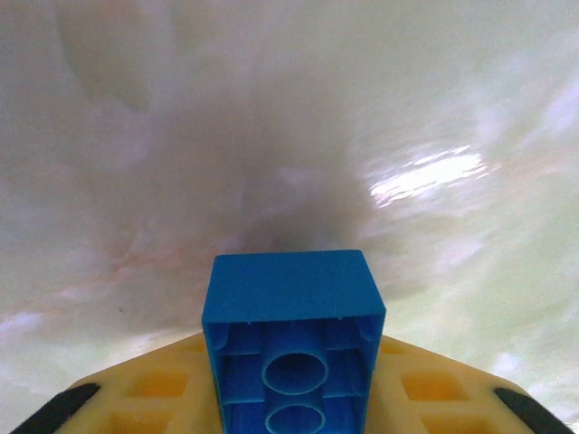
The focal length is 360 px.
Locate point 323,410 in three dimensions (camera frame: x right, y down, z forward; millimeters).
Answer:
(7, 41, 75)

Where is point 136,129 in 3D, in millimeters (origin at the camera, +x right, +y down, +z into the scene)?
(-32, -18, 74)

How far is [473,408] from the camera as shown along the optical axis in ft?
0.188

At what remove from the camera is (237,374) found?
7.5 cm

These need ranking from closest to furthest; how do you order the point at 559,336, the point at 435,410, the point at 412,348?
the point at 435,410, the point at 412,348, the point at 559,336

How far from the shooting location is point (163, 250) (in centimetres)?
8.8

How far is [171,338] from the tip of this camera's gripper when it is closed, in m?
0.036

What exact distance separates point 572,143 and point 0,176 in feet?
0.433

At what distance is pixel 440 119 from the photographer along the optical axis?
0.080 meters

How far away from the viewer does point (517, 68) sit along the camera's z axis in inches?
3.02

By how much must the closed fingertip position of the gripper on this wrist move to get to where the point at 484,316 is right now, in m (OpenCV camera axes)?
(0.060, 0.002, 0.016)

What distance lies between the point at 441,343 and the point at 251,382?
71 millimetres

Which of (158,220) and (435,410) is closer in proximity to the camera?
(435,410)

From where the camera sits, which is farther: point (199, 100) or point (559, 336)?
point (559, 336)

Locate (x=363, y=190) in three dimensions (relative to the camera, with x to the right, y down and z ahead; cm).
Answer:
(1.8, -0.6, 8.6)

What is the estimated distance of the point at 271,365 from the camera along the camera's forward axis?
0.072 metres

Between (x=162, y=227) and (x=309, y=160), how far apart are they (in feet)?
0.126

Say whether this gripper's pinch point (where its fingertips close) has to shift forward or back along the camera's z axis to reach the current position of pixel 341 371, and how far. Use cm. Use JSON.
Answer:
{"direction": "back", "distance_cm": 2.0}

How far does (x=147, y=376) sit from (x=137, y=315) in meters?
0.029

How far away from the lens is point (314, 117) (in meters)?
0.077

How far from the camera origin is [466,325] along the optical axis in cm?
11.2

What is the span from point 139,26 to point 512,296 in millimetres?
121

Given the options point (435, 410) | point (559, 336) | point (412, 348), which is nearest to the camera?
point (435, 410)

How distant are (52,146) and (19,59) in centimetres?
1.7

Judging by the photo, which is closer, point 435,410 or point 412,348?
point 435,410

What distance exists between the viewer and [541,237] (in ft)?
0.325

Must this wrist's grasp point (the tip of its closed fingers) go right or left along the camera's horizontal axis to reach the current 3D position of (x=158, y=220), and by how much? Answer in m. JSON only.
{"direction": "left", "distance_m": 0.032}
